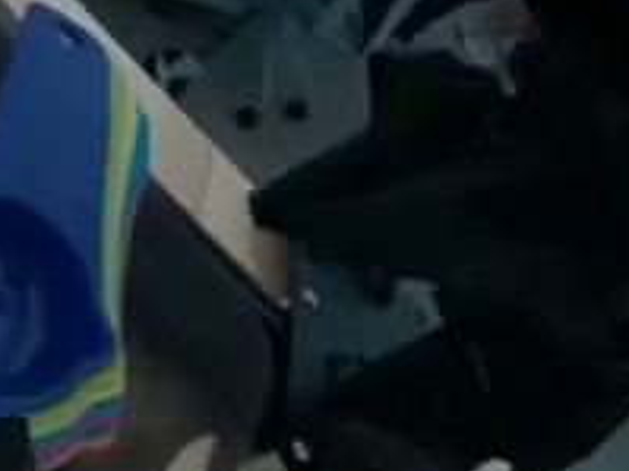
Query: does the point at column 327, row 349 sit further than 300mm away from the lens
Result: Yes
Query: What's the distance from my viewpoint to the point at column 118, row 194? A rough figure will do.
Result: 262mm
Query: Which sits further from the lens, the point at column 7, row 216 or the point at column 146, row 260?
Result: The point at column 146, row 260
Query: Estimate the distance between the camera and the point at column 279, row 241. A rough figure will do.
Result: 590mm
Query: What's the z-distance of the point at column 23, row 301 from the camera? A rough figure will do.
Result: 256mm
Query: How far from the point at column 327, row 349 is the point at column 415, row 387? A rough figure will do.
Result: 50mm
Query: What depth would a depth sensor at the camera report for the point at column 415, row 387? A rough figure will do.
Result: 476mm
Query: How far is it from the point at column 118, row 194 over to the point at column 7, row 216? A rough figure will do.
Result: 30mm
